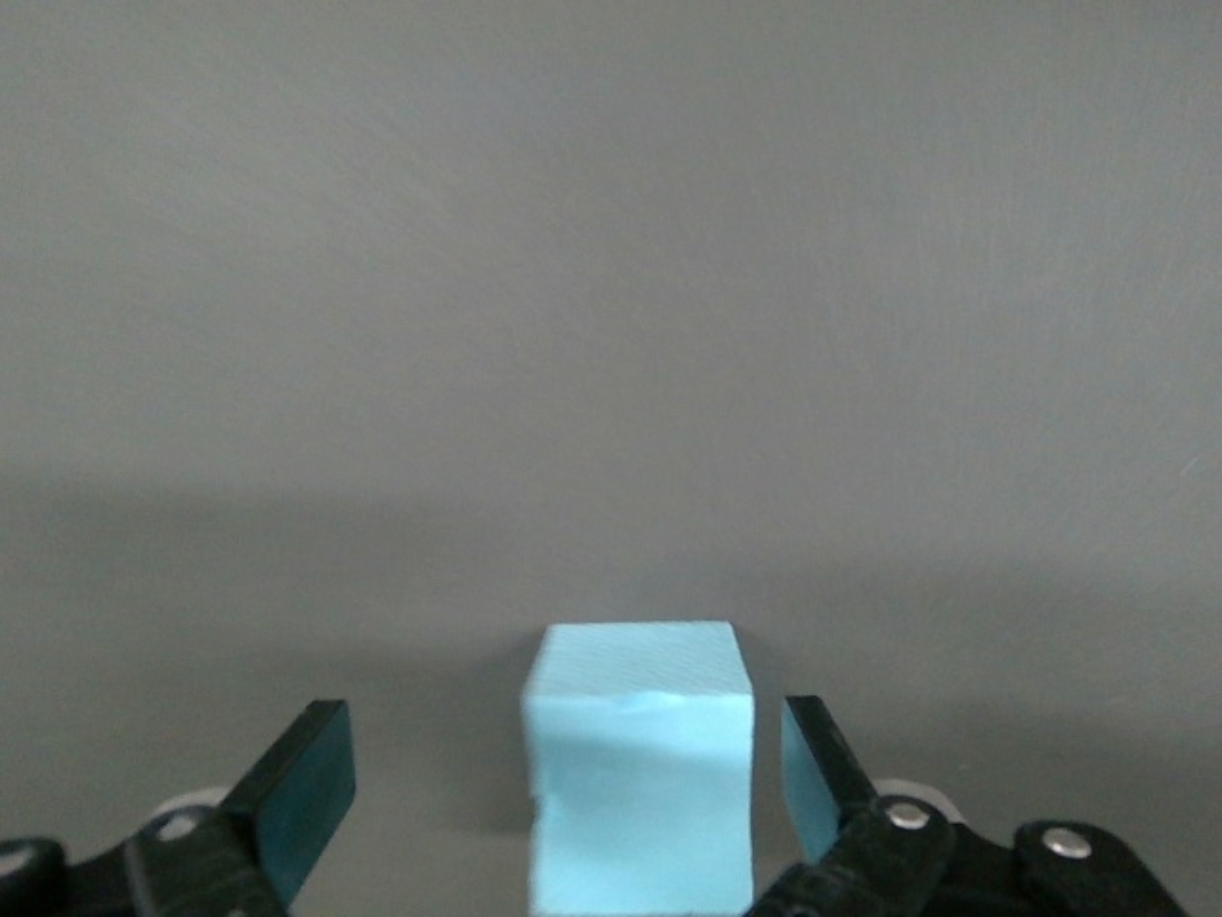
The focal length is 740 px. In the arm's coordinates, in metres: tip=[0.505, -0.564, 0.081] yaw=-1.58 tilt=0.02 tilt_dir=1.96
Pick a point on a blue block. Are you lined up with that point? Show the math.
Blue block: pixel (631, 763)
Where the gripper would land: (583, 674)
Error right in the picture ≈ 0.013 m
Error up in the picture ≈ -0.021 m
Picture right, in the arm's axes = (cos(yaw), sin(yaw)) = (cos(-1.58), sin(-1.58)) = (-0.009, -1.000)
Picture up, in the arm's axes = (-sin(yaw), cos(yaw)) = (1.000, -0.009)
Move = error right × picture right + error up × picture up = 0.013 × (-0.009, -1.000) + (-0.021) × (1.000, -0.009) = (-0.021, -0.013) m
New position = tip + move = (0.505, -0.564) + (-0.021, -0.013) = (0.484, -0.577) m
Distance to move = √((-0.021)² + (-0.013)²) = 0.025 m
Lined up (within 0.02 m)? 0.025 ≥ 0.02, so no
